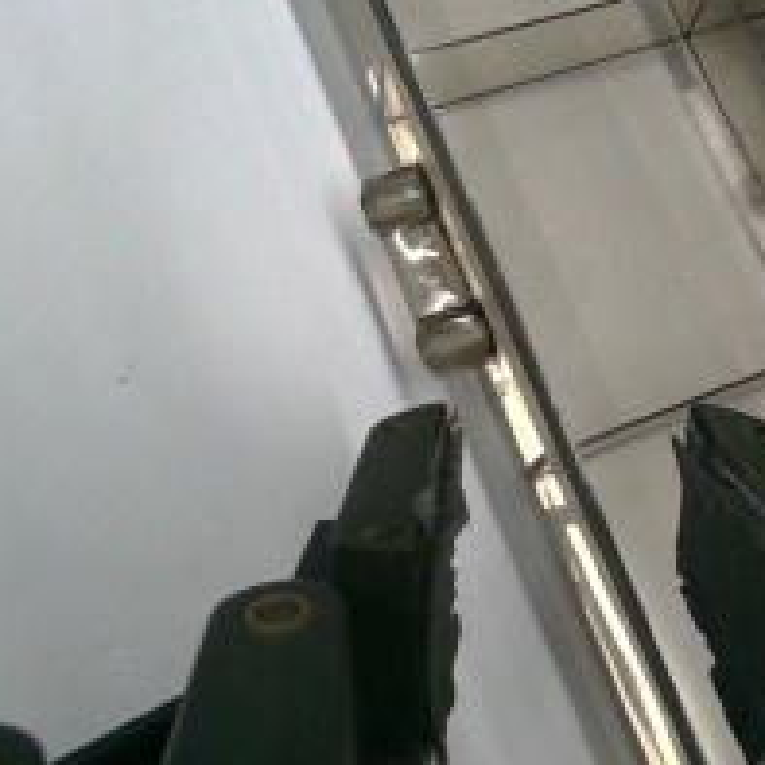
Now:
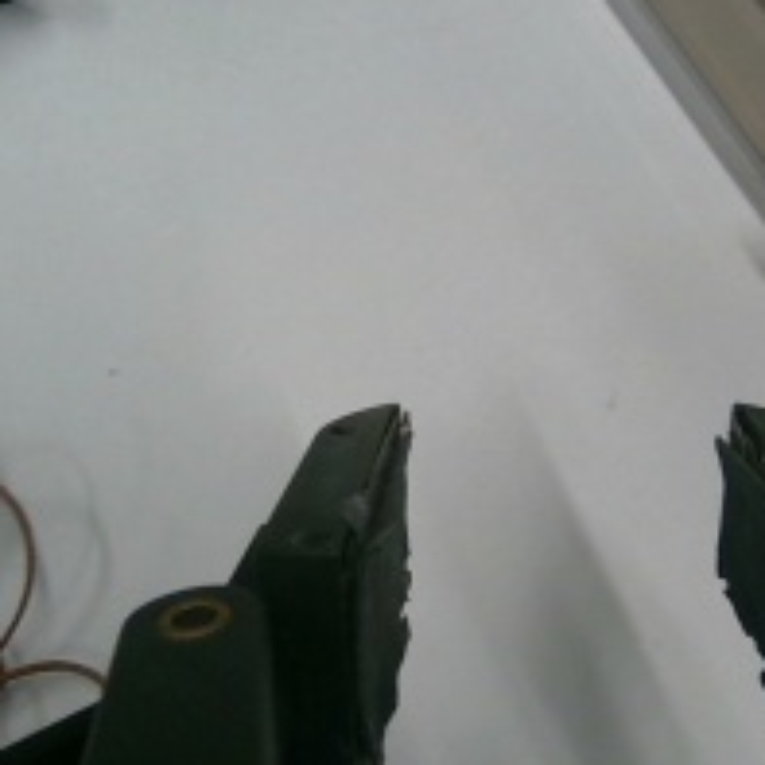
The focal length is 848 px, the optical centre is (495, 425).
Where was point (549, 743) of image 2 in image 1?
out of view
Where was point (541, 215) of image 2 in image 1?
[94, 144]
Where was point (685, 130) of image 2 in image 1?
[291, 53]
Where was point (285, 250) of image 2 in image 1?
out of view
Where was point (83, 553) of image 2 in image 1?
out of view
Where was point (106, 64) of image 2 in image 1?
out of view
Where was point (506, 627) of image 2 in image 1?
out of view
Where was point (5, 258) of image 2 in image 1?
out of view
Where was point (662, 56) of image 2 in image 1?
out of view
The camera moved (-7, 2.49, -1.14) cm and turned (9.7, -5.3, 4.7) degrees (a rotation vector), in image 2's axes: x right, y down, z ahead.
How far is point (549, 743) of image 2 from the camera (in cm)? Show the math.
Same point in image 1: out of view, so can't triangulate
Depth ≈ 13.4 cm
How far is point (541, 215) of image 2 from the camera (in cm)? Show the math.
Same point in image 1: (94, 144)
Lens distortion: small
Corrected for the turn = (94, 144) rotated by (-9.7, 5.3, -4.7) degrees = (184, 331)
Shift in x = 184 − 541 = -357 px
Pixels from centre = 184 − 495 = -311 px
Depth = (focal length × move right − pixels from centre × move ahead) / shift = (848 × (-7) − (-311) × (-1.14)) / (-357) = (-5936 − 354.54) / (-357) = -6290.54 / (-357) = 17.6 cm
